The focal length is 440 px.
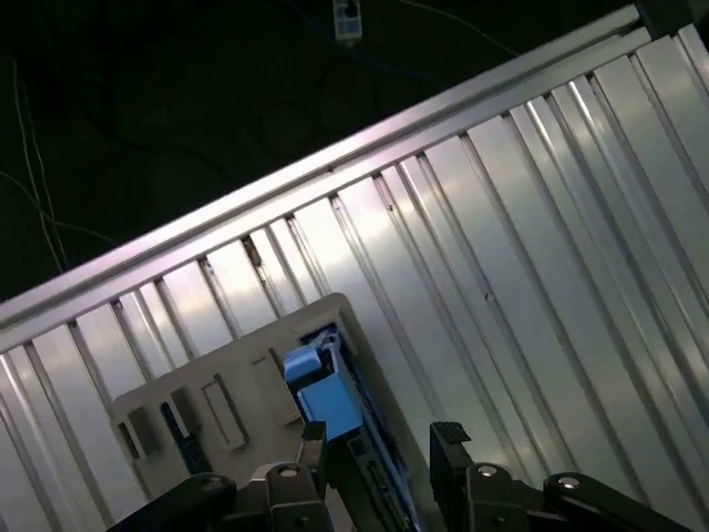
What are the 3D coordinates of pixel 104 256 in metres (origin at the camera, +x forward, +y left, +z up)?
(0.358, 0.204, 0.013)

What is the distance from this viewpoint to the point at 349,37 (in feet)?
3.893

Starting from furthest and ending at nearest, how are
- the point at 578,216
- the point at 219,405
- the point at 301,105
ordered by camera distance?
the point at 301,105 > the point at 578,216 > the point at 219,405

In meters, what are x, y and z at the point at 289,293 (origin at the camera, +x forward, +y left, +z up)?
(0.358, 0.051, -0.017)

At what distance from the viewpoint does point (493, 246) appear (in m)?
0.360

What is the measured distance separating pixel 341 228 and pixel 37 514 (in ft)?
1.111

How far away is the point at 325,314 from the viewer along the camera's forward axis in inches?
13.24

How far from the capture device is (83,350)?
14.17 inches

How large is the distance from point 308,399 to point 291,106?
3.662 feet

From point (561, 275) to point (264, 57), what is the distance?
109.8cm

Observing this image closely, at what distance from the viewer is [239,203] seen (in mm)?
360

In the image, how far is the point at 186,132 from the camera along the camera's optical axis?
1.185 meters

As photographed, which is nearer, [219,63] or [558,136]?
[558,136]

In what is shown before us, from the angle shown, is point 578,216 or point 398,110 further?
point 398,110

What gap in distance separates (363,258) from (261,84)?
995mm

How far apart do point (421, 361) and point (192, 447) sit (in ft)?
0.623

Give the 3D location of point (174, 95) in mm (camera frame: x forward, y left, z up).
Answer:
(1188, 486, 481)

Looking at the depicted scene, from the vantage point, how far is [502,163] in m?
0.363

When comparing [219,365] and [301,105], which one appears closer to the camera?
[219,365]

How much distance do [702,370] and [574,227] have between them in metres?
0.157

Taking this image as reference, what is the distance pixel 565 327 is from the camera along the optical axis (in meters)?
0.357

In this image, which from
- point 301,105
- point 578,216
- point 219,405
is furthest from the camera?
point 301,105

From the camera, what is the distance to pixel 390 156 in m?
0.362
